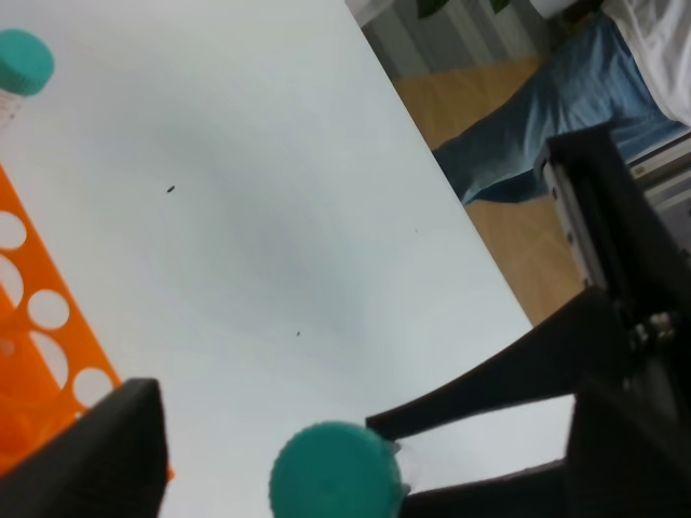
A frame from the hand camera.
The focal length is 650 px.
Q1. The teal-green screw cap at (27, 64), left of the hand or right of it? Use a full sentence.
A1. Relative to my fingers, the teal-green screw cap at (27, 64) is on my left.

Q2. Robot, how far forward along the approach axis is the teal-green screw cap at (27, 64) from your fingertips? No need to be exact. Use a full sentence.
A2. The fingertips would draw even with the teal-green screw cap at (27, 64) after a forward move of 11cm.

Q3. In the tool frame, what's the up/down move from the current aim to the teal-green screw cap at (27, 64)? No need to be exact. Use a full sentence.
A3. In the gripper frame, the vertical correction needed to align with the teal-green screw cap at (27, 64) is 5cm up.

